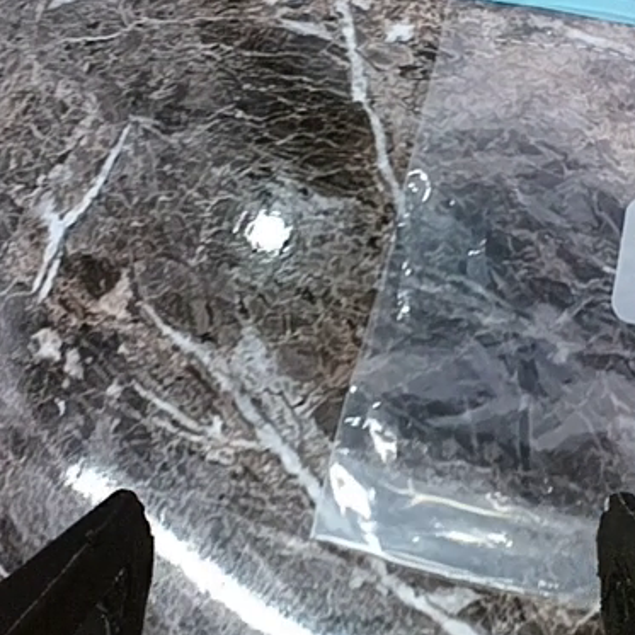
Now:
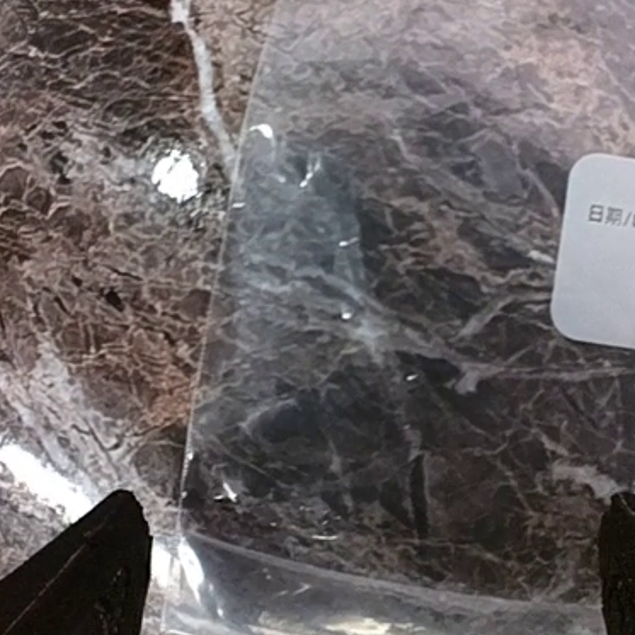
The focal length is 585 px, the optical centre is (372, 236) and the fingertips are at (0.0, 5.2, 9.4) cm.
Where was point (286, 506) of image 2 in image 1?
[429, 445]
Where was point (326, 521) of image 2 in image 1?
[456, 457]
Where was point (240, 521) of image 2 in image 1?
[393, 458]
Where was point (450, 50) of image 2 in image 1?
[551, 130]
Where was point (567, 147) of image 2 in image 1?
[629, 196]
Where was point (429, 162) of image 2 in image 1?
[537, 206]
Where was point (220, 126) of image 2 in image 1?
[392, 177]
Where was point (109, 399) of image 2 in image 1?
[299, 368]
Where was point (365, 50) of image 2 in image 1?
[493, 128]
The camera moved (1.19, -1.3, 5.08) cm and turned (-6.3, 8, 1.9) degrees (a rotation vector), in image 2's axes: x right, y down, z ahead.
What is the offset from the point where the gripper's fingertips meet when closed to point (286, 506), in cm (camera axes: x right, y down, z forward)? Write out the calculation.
Match in image 1: (429, 445)
Lens distortion: too large to triangulate
Depth ≈ 10.3 cm
Right of the camera ≈ -1.6 cm
Down from the camera ≈ 5.2 cm
Offset = (right, down, depth) − fingertips = (-1.6, 5.2, 10.3) − (0.0, 5.2, 9.4) = (-1.6, 0.0, 0.9) cm
Is that point where the fingertips would close? maybe
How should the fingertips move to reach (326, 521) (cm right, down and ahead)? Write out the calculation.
Match in image 1: (456, 457)
Lens distortion: large, but it has little effect on this depth
With the camera's turn undone = (456, 457) rotated by (6.3, -8, -1.9) degrees = (378, 383)
Shift in y = 383 − 521 = -138 px
Pixels from centre = 383 − 236 = 147 px
Depth = (focal length × move down − pixels from centre × move ahead) / shift = (585 × (-1.3) − 147 × 5.08) / (-138) = (-760.5 − 746.76) / (-138) = -1507.26 / (-138) = 10.9 cm
Right of the camera ≈ -0.9 cm
Down from the camera ≈ 5.8 cm
Offset = (right, down, depth) − fingertips = (-0.9, 5.8, 10.9) − (0.0, 5.2, 9.4) = (-0.9, 0.6, 1.5) cm
Is that point where the fingertips would close? maybe
